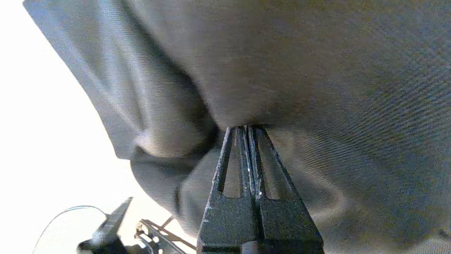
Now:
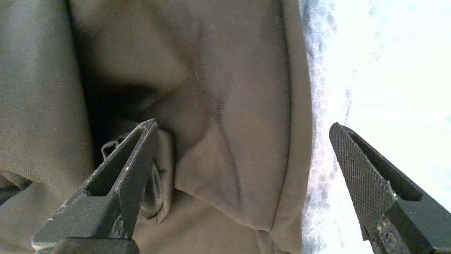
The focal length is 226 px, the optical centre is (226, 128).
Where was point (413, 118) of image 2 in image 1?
out of view
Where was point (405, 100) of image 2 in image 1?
out of view
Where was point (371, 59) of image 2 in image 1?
out of view
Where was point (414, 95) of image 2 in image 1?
out of view
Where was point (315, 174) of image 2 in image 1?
out of view
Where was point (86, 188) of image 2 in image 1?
on the gripper
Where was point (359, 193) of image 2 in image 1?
on the gripper
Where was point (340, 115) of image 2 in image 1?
out of view
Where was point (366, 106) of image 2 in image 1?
out of view
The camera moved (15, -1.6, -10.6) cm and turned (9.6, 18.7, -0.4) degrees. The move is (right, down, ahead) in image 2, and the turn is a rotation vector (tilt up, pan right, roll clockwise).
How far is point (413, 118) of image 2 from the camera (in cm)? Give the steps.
Same point in image 1: out of view, so can't triangulate
Depth ≈ 15.0 cm
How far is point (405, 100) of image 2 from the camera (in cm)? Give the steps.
Same point in image 1: out of view, so can't triangulate
Depth ≈ 14.9 cm
